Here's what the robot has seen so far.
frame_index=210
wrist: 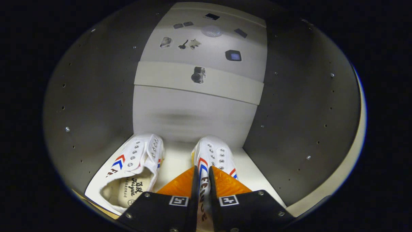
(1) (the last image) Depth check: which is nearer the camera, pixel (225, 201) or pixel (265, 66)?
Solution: pixel (225, 201)
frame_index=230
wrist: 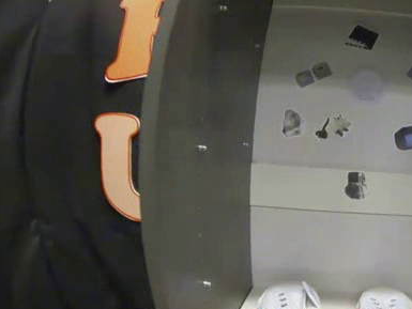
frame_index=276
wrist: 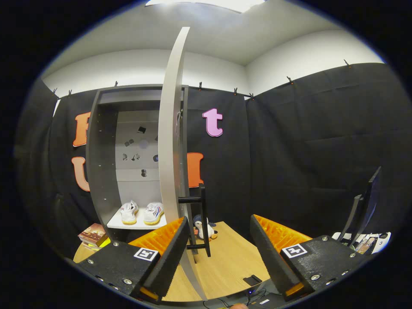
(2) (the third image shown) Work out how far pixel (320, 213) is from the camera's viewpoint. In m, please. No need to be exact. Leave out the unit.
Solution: 0.60
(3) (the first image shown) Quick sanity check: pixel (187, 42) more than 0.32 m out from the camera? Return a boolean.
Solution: false
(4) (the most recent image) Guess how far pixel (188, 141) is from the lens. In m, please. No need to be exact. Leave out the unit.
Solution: 1.03
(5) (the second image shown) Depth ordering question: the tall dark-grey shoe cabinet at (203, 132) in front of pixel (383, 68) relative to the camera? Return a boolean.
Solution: true
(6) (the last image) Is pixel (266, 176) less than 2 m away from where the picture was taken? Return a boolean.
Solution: true
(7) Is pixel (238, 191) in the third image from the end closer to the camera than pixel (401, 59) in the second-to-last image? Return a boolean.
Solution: true
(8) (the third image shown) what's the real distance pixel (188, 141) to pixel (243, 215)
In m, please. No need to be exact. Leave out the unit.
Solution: 0.88
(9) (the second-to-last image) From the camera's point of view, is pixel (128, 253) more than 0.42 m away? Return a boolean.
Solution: true
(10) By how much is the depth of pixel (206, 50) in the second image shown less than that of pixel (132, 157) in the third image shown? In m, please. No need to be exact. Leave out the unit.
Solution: 0.35
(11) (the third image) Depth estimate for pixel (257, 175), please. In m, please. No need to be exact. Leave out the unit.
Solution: 1.13
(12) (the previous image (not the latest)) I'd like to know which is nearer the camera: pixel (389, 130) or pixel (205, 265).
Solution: pixel (205, 265)
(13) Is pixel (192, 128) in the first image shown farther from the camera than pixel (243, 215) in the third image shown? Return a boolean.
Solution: false
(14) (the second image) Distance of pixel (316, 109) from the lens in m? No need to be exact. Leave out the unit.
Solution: 0.51
